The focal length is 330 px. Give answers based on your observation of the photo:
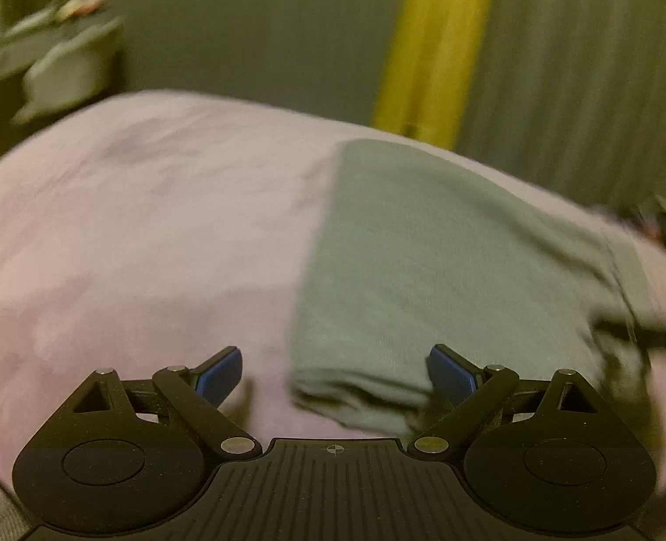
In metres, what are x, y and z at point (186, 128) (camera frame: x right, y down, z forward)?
(-0.223, -0.216, 0.428)

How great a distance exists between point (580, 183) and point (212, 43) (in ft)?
5.771

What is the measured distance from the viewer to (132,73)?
1.231 m

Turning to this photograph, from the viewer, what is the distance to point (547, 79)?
91.4cm

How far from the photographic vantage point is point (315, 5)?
0.949m

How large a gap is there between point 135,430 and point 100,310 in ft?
0.581

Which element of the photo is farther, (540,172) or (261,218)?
(540,172)

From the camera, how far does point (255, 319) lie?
219 mm

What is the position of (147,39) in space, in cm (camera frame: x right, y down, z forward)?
(-91.0, -113.0, 110.5)

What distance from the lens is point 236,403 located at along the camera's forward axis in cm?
15.2

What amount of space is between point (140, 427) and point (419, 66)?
1297 mm

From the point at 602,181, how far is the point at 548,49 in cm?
66.7

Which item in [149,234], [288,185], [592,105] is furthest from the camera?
[592,105]

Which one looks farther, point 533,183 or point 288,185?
point 533,183

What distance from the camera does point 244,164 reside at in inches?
14.76

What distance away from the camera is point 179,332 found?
197 mm

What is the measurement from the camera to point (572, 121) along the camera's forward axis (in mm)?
989

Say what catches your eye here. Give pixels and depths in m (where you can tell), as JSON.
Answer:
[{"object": "pale chair", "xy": [70, 77]}, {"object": "bed", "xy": [149, 227], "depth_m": 0.263}, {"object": "grey pants", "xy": [443, 262]}, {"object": "yellow strip", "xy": [434, 55], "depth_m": 0.971}]
